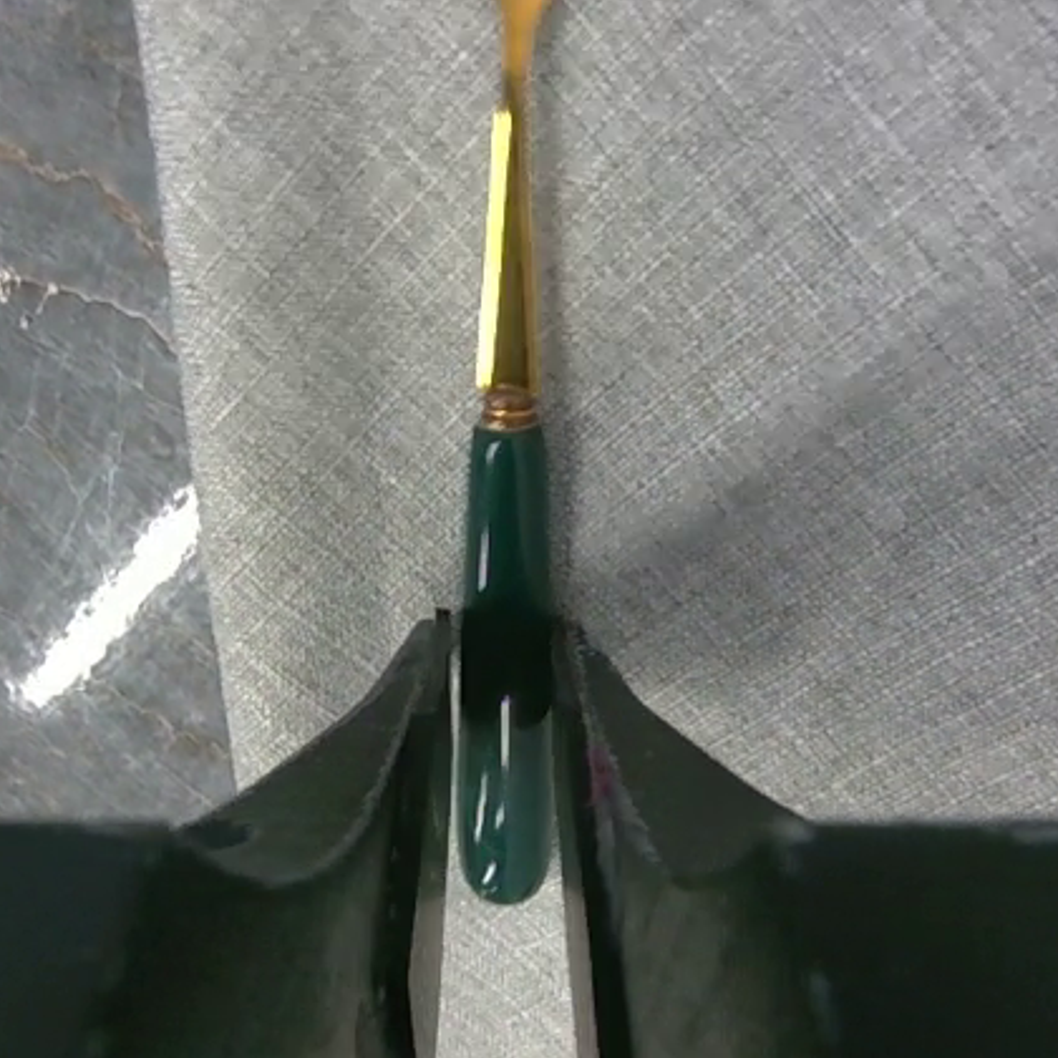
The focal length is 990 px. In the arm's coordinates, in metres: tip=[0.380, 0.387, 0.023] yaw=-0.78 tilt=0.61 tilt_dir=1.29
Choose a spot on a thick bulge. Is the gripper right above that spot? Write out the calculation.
Thick bulge: pixel (502, 799)
Spot straight below the gripper: (503, 643)
Offset right in the picture ≈ 0.002 m
Offset up in the picture ≈ -0.023 m
Picture right, in the arm's axes = (cos(yaw), sin(yaw)) = (cos(-0.78), sin(-0.78)) = (0.711, -0.703)
Picture up, in the arm's axes = (-sin(yaw), cos(yaw)) = (0.703, 0.711)
Move = offset right × picture right + offset up × picture up = 0.002 × (0.711, -0.703) + (-0.023) × (0.703, 0.711) = (-0.015, -0.018) m
New position = tip + move = (0.380, 0.387) + (-0.015, -0.018) = (0.365, 0.369) m
Distance to move = √((-0.015)² + (-0.018)²) = 0.023 m
Lined up (within 0.02 m)? 0.023 ≥ 0.02, so no
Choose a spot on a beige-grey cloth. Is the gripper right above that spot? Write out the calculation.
Beige-grey cloth: pixel (933, 195)
Spot straight below the gripper: (503, 643)
Offset right in the picture ≈ 0.053 m
Offset up in the picture ≈ 0.065 m
Picture right, in the arm's axes = (cos(yaw), sin(yaw)) = (cos(-0.78), sin(-0.78)) = (0.711, -0.703)
Picture up, in the arm's axes = (-sin(yaw), cos(yaw)) = (0.703, 0.711)
Move = offset right × picture right + offset up × picture up = 0.053 × (0.711, -0.703) + 0.065 × (0.703, 0.711) = (0.083, 0.009) m
New position = tip + move = (0.380, 0.387) + (0.083, 0.009) = (0.463, 0.396) m
Distance to move = √(0.083² + 0.009²) = 0.083 m
Lined up (within 0.02 m)? 0.083 ≥ 0.02, so no
